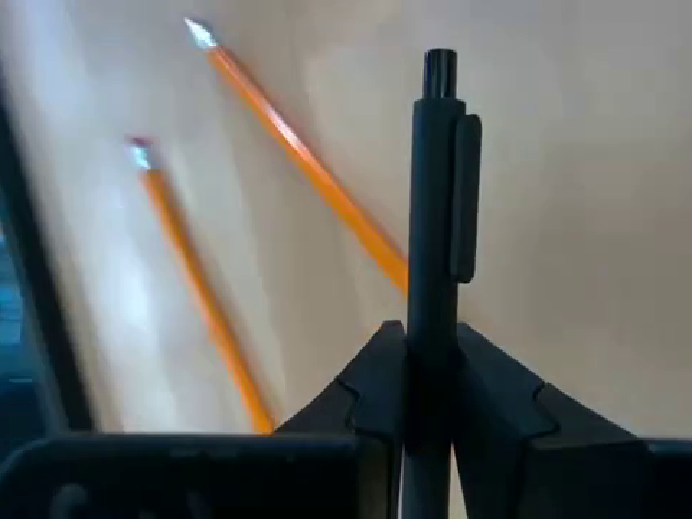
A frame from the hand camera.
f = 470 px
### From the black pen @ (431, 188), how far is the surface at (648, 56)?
8.1 cm

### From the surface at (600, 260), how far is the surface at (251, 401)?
16.9 cm

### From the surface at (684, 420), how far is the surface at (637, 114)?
8.6 cm

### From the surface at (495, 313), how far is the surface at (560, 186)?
4.6 cm

